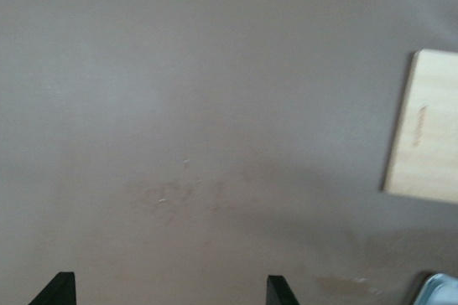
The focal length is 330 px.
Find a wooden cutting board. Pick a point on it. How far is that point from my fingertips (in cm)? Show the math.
Where the fingertips would meet: pixel (171, 293), depth ≈ 16.4 cm
Wooden cutting board: pixel (423, 162), depth ≈ 55.1 cm
Ahead = object depth - fingertip depth = 55.1 - 16.4 = 38.7 cm
Right of the fingertips ≈ 40.6 cm
Down from the fingertips ≈ -7.6 cm
Straight-line distance = sqrt(ahead^2 + right^2 + down^2) = sqrt(38.7^2 + 40.6^2 + (-7.6)^2) = 56.6 cm
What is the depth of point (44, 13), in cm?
55.1
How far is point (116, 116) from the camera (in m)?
0.570
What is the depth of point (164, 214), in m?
0.590
